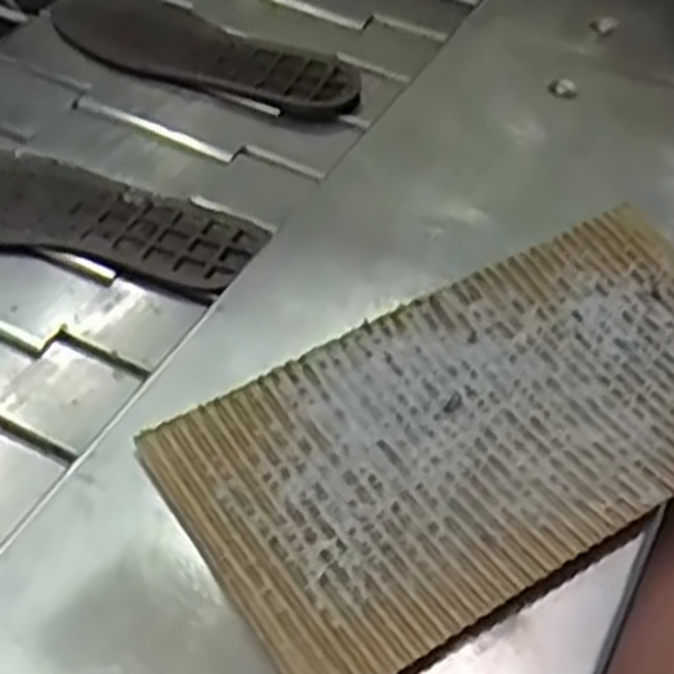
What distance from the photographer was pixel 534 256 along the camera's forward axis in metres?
0.543

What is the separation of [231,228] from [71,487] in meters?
0.221

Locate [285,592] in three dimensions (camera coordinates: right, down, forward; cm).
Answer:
(-2.1, 10.5, 41.4)

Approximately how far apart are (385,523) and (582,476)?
95 mm

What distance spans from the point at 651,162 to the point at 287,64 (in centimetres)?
27.0

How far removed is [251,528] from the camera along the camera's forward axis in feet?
1.429

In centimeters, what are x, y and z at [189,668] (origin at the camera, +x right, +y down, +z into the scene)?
(-5.8, 13.0, 39.6)

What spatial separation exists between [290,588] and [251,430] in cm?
8.5

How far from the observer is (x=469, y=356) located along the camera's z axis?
0.505m

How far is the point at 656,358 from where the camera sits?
1.667 ft

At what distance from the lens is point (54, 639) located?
0.406 m

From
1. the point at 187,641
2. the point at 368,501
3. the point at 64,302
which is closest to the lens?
the point at 187,641

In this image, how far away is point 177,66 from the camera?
733mm

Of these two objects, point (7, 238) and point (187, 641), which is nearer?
point (187, 641)

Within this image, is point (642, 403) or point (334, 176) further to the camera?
point (334, 176)

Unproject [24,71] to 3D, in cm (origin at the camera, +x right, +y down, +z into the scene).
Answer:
(-22.1, -18.8, 73.8)

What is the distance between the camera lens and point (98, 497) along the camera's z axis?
44.7cm

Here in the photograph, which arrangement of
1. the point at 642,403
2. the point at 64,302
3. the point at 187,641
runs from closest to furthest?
the point at 187,641 → the point at 642,403 → the point at 64,302

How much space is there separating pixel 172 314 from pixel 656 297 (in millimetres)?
267

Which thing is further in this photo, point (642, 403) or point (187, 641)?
point (642, 403)

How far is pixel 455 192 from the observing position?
0.596m

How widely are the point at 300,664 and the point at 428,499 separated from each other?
0.095 meters

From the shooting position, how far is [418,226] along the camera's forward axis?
577 mm
